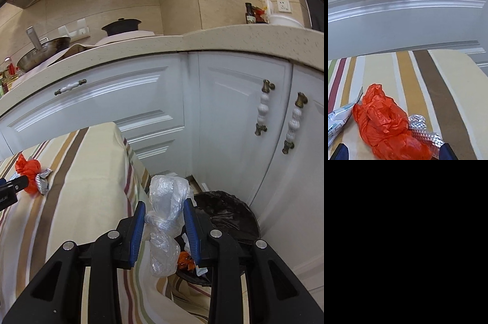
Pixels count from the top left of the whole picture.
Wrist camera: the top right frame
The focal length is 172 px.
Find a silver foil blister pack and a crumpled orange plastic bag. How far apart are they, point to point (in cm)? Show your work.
Silver foil blister pack: pixel (426, 135), depth: about 14.0 cm
Crumpled orange plastic bag: pixel (391, 131), depth: about 13.5 cm
Difference in the image plane: about 2.9 cm
Depth difference = 14.0 - 13.5 = 0.5 cm
Distance = sqrt(difference in the image plane^2 + depth difference^2) = sqrt(2.9^2 + 0.5^2) = 2.9 cm
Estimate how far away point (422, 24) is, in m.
0.422
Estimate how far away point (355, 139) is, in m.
0.182
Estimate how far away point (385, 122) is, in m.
0.130
